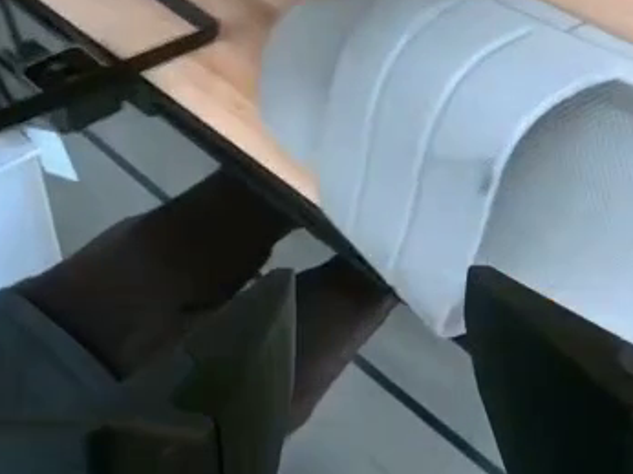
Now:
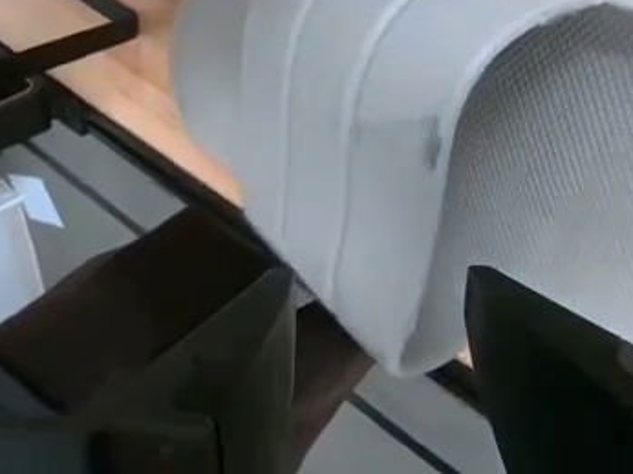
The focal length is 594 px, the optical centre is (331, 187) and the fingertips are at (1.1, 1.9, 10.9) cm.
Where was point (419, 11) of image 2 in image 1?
[482, 77]
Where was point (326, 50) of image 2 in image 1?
[406, 100]
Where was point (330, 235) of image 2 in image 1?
[397, 232]
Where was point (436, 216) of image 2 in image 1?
[482, 227]
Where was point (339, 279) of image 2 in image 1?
[402, 264]
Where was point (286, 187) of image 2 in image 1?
[361, 192]
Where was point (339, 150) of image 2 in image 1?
[412, 174]
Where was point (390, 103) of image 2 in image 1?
[457, 145]
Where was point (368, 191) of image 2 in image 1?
[433, 205]
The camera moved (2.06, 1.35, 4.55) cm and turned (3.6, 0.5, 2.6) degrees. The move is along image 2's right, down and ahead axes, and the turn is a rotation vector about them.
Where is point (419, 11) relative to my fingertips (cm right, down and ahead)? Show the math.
Same point in image 1: (482, 77)
Lens distortion: small
With the camera's turn undone = (482, 77) rotated by (-3.6, -0.5, -2.6) degrees = (471, 109)
Shift in y = 109 − 11 = 98 px
Pixels from centre = 109 − 187 = -78 px
Depth = (focal length × move down − pixels from centre × move ahead) / shift = (594 × 1.35 − (-78) × 4.55) / 98 = (801.9 − (-354.9)) / 98 = 1156.8 / 98 = 11.8 cm
Right of the camera = (x − centre x) × depth / focal length = (419 − 331) × 11.8 / 594 = 1.7 cm
Down from the camera = (y − centre y) × depth / focal length = (11 − 187) × 11.8 / 594 = -3.5 cm
Offset = (right, down, depth) − fingertips = (1.7, -3.5, 11.8) − (1.1, 1.9, 10.9) = (0.6, -5.4, 0.9) cm
Between the fingers? no
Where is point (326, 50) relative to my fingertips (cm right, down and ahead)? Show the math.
Same point in image 1: (406, 100)
Lens distortion: small
With the camera's turn undone = (406, 100) rotated by (-3.6, -0.5, -2.6) degrees = (397, 135)
Shift in y = 135 − 50 = 85 px
Pixels from centre = 135 − 187 = -52 px
Depth = (focal length × move down − pixels from centre × move ahead) / shift = (594 × 1.35 − (-52) × 4.55) / 85 = (801.9 − (-236.6)) / 85 = 1038.5 / 85 = 12.2 cm
Right of the camera = (x − centre x) × depth / focal length = (326 − 331) × 12.2 / 594 = -0.1 cm
Down from the camera = (y − centre y) × depth / focal length = (50 − 187) × 12.2 / 594 = -2.8 cm
Offset = (right, down, depth) − fingertips = (-0.1, -2.8, 12.2) − (1.1, 1.9, 10.9) = (-1.2, -4.7, 1.3) cm
Between the fingers? no
